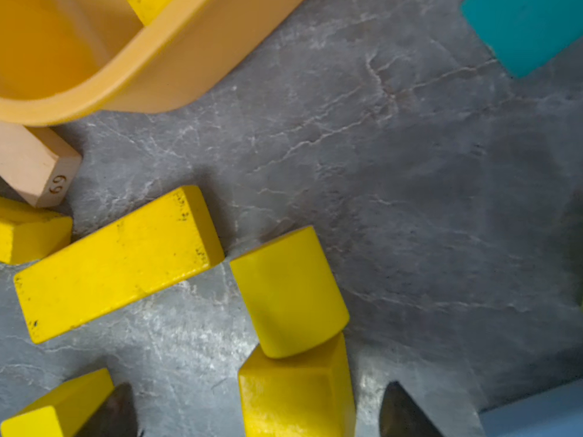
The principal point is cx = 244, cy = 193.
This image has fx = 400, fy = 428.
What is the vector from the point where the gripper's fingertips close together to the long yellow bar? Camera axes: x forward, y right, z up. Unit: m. (0.056, -0.052, 0.023)
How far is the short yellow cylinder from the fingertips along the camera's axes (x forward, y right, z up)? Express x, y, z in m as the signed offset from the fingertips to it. (0.022, 0.010, 0.020)
